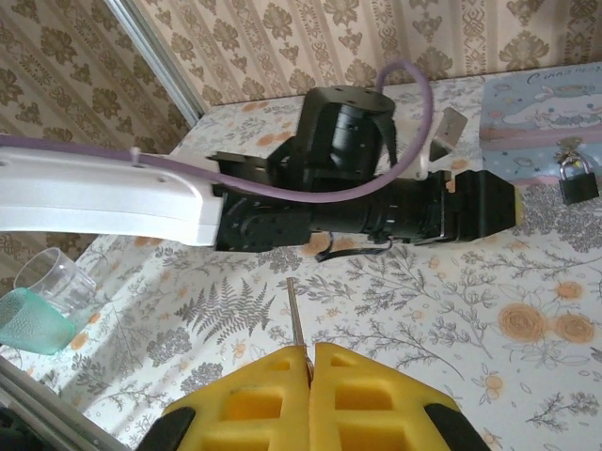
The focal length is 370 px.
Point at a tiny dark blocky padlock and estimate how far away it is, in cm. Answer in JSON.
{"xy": [578, 188], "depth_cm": 39.6}
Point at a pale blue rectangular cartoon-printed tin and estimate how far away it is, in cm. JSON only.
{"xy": [533, 108], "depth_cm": 42.0}
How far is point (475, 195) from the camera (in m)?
0.317
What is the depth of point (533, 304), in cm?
35.2
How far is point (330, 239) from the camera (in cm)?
50.4
